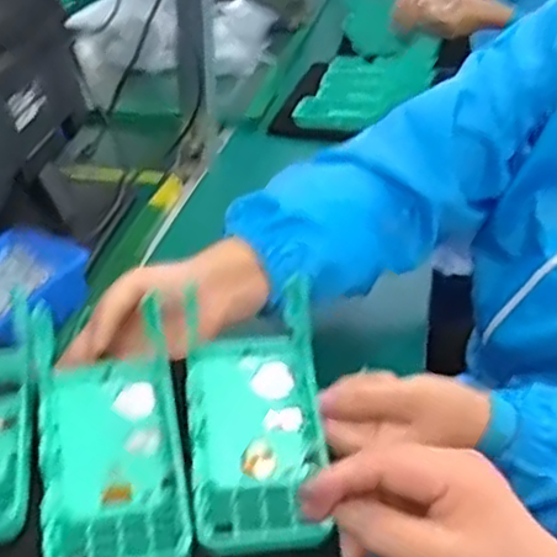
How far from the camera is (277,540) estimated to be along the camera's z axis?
437 mm

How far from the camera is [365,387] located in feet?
1.740

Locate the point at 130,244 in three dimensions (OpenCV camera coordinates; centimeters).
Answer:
(-16.9, -3.9, 94.9)

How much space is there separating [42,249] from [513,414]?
448mm

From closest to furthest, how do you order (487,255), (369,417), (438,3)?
1. (369,417)
2. (487,255)
3. (438,3)

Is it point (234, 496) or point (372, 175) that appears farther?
point (372, 175)

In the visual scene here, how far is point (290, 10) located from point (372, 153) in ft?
3.455

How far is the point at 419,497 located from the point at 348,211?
347 mm

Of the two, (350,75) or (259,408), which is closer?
(259,408)

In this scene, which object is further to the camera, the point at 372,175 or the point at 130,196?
the point at 130,196

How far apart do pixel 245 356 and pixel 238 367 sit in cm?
1.1

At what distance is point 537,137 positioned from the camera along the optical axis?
2.424ft

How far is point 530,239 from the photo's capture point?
76.2cm

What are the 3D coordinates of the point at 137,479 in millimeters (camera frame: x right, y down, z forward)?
(-79, 113, 474)

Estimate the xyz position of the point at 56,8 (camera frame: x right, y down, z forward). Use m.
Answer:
(-0.257, -0.312, 0.953)

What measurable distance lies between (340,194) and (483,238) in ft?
0.704

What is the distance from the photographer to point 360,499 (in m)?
0.405

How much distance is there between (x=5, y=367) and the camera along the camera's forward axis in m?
0.547

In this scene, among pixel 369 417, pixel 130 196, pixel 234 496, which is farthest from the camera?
pixel 130 196

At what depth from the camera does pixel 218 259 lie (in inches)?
24.39

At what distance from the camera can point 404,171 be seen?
2.340 ft

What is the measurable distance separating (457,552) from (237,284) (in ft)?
0.977

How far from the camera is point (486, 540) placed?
38.0 centimetres
